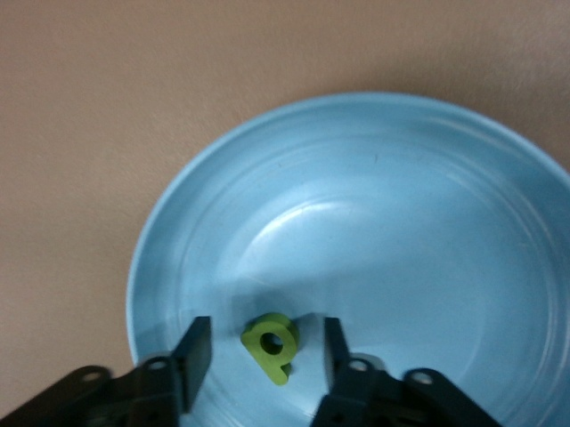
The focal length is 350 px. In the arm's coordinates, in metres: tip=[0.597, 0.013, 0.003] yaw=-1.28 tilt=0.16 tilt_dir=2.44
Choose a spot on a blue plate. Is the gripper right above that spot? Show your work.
Blue plate: pixel (398, 215)
Going straight down, the gripper lands at: (266, 347)
Gap right in the picture ≈ 0.060 m
Gap up in the picture ≈ 0.064 m
Picture right, in the arm's axes = (cos(yaw), sin(yaw)) = (cos(-1.28), sin(-1.28)) = (0.287, -0.958)
Picture up, in the arm's axes = (-sin(yaw), cos(yaw)) = (0.958, 0.287)
Move = gap right × picture right + gap up × picture up = 0.060 × (0.287, -0.958) + 0.064 × (0.958, 0.287) = (0.079, -0.039) m
Goal = tip + move = (0.597, 0.013) + (0.079, -0.039) = (0.676, -0.026) m
Distance to move = √(0.079² + (-0.039)²) = 0.088 m
Lined up (within 0.02 m)? 0.088 ≥ 0.02, so no
